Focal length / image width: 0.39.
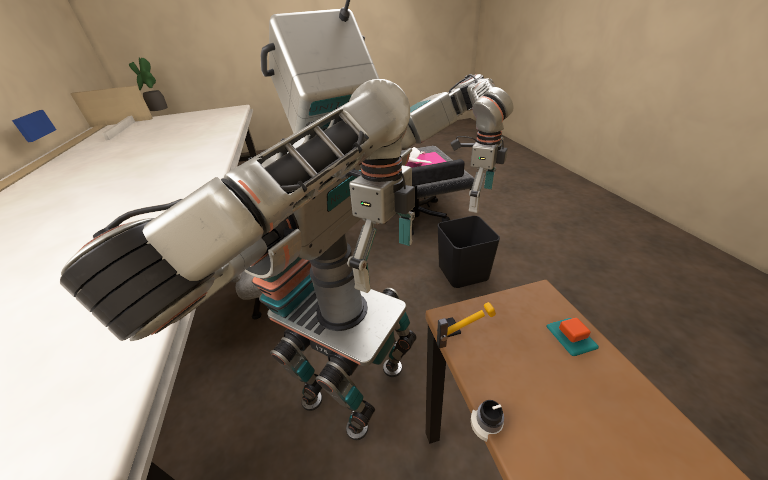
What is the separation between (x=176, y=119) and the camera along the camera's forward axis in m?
3.14

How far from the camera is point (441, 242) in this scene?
2032mm

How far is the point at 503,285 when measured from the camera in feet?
6.66

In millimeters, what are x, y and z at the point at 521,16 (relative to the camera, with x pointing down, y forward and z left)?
(-2475, 3498, -1523)

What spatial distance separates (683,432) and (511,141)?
13.001ft

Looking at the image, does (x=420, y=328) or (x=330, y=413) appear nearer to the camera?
(x=330, y=413)

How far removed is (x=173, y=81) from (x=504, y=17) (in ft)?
13.19

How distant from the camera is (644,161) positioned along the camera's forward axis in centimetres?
253.4

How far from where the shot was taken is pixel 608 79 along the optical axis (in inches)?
105.59

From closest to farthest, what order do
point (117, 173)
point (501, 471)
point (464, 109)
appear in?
1. point (501, 471)
2. point (464, 109)
3. point (117, 173)

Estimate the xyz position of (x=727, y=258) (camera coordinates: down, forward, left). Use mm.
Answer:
(122, 2089, -2272)

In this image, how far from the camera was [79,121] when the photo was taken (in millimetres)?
2975

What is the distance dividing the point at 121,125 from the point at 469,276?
3372mm

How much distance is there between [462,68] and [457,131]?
92.1cm

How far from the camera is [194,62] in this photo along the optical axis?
3.72 m

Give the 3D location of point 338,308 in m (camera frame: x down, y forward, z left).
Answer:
(0.238, 1.097, 0.158)

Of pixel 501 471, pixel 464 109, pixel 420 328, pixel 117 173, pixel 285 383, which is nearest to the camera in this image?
pixel 501 471

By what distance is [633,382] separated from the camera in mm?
699

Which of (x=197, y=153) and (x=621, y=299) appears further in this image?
(x=197, y=153)

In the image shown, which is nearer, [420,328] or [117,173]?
[420,328]

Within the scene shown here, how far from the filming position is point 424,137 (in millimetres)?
1044

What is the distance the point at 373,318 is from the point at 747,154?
8.256 feet

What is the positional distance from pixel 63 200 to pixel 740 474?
2.79 metres
